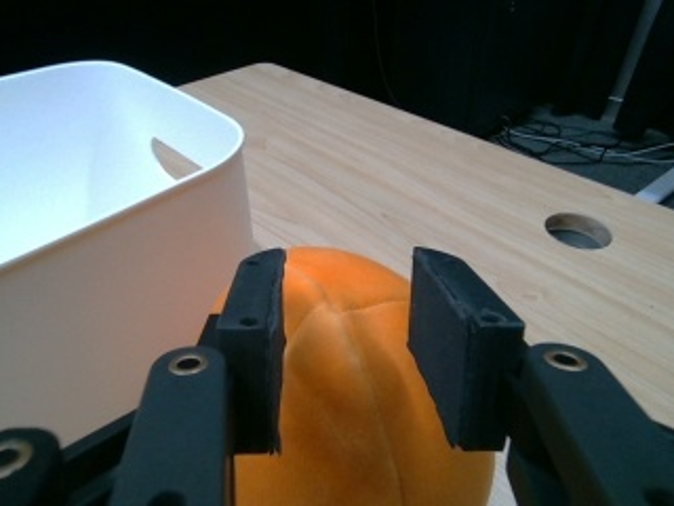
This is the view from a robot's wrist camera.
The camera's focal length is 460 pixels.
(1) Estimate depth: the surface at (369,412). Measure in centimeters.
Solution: 9.0 centimeters.
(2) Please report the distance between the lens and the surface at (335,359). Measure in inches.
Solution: 3.6 inches.
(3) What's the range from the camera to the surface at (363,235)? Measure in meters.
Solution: 0.379 meters.
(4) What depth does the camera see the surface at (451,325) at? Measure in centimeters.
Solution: 7.8 centimeters.
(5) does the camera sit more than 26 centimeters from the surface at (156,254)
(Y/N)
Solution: N.
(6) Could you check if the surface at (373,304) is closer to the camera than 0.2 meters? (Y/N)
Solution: Y.
